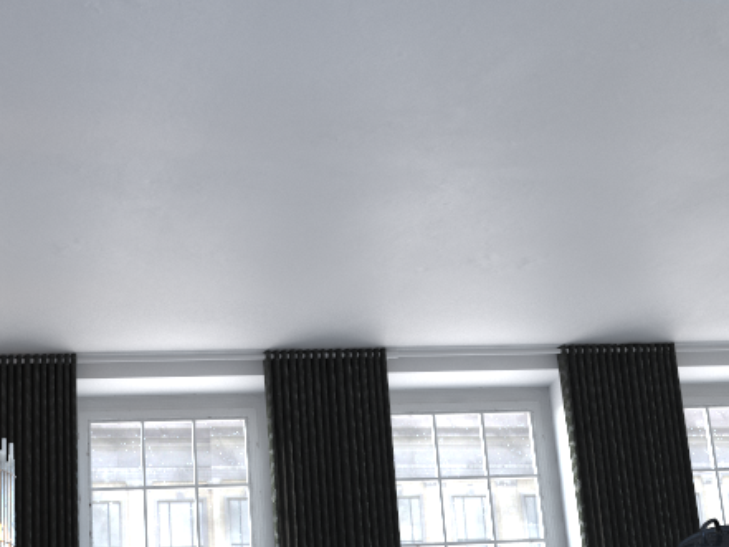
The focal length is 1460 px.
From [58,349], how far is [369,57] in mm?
3143

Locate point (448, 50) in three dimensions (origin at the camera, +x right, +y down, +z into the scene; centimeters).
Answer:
(25, -67, 447)

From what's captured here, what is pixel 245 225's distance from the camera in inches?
224

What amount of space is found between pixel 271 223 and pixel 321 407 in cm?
182

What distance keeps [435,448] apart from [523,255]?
5.92ft

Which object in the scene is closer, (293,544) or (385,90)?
(385,90)

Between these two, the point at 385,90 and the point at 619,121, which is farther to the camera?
the point at 619,121

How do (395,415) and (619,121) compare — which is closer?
(619,121)

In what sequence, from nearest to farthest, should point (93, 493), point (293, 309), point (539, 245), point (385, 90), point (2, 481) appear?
point (385, 90), point (2, 481), point (539, 245), point (293, 309), point (93, 493)

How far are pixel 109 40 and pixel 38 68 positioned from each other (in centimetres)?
27

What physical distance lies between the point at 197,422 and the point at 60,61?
3.53m

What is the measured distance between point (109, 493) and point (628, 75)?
12.5 ft

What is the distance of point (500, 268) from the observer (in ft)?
21.0

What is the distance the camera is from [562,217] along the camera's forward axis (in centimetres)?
588

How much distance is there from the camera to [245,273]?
20.4 ft

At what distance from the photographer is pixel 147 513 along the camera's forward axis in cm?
736

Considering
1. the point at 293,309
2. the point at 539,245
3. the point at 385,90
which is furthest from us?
the point at 293,309

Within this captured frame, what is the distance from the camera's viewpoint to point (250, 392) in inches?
301

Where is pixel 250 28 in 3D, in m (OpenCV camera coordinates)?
(-0.33, -0.71, 4.24)

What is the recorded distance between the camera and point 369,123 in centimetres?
491

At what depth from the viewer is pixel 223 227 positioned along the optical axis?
5690 millimetres

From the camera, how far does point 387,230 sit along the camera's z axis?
587 cm

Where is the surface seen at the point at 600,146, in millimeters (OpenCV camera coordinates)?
(833, -449, 5247)
